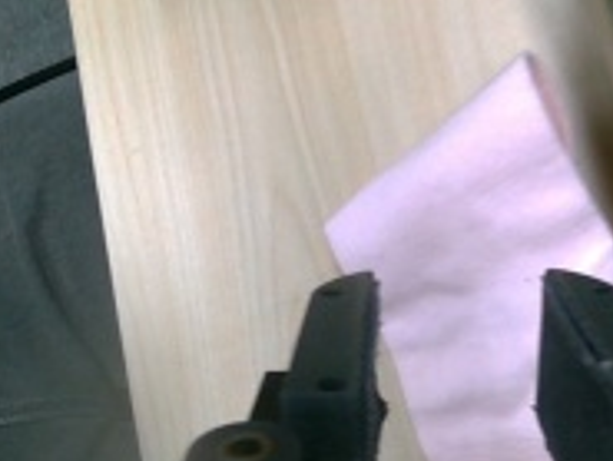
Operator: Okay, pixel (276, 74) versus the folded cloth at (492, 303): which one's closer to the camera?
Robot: the folded cloth at (492, 303)
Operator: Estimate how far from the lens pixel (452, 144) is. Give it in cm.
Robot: roughly 23.6 cm
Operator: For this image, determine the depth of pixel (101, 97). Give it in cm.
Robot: roughly 29.9 cm
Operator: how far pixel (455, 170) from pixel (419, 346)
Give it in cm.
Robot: roughly 5.9 cm
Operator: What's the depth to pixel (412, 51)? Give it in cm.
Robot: roughly 25.3 cm
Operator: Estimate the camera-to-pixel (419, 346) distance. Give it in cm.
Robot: roughly 23.0 cm
